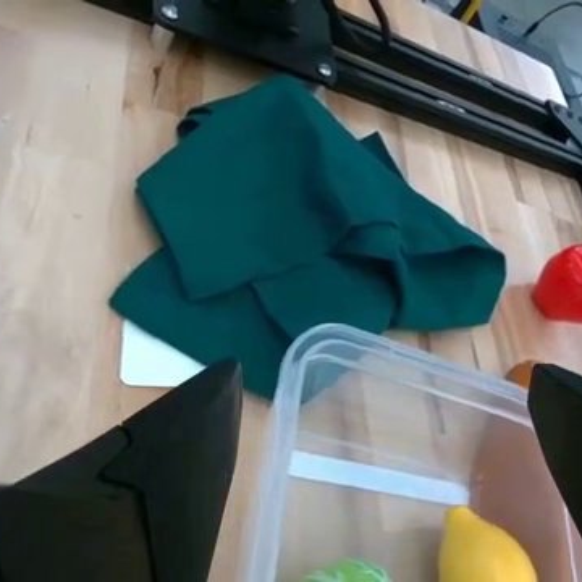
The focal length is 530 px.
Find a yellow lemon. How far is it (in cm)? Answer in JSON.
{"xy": [484, 556], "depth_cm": 23.7}
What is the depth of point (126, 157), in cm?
28.2
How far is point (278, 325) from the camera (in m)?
0.276
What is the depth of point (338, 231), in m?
0.287
